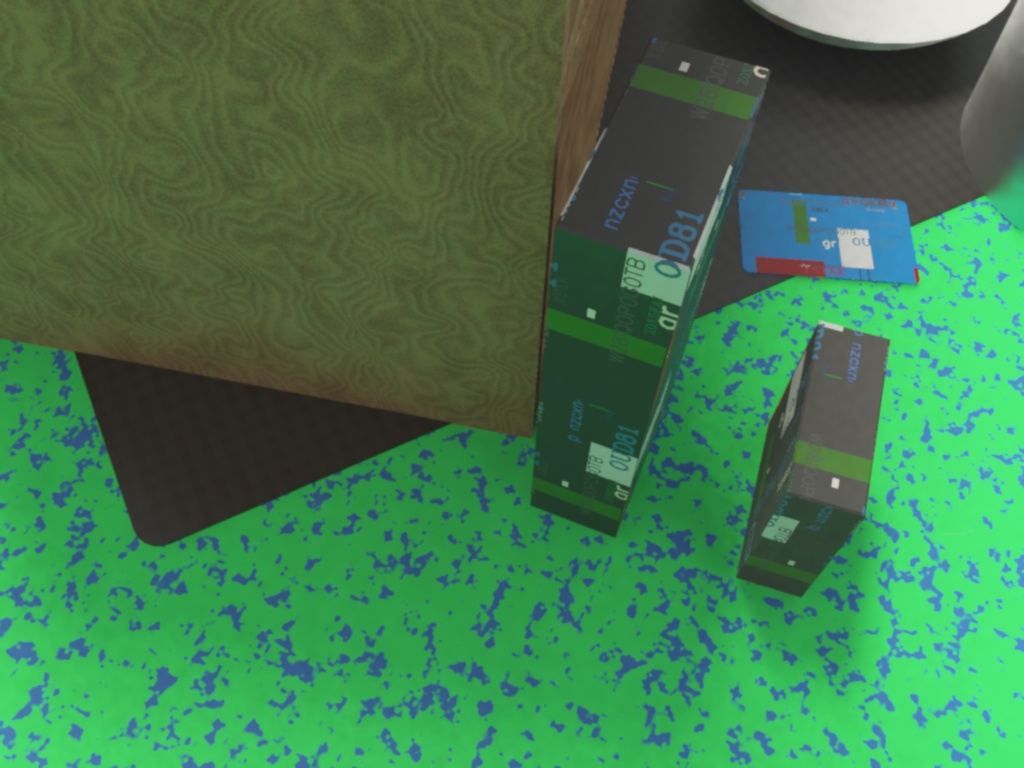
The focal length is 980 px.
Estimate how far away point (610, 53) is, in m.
0.547
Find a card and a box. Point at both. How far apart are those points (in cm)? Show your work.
Card: pixel (826, 237), depth ≈ 48.9 cm
Box: pixel (635, 274), depth ≈ 26.2 cm
Gap across the image ≈ 13.1 cm
Depth gap = 48.9 - 26.2 = 22.7 cm
Total distance = √(gap across the image² + depth gap²) = √(13.1² + 22.7²) = 26.2 cm
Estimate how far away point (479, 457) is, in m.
0.422
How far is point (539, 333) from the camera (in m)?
0.359
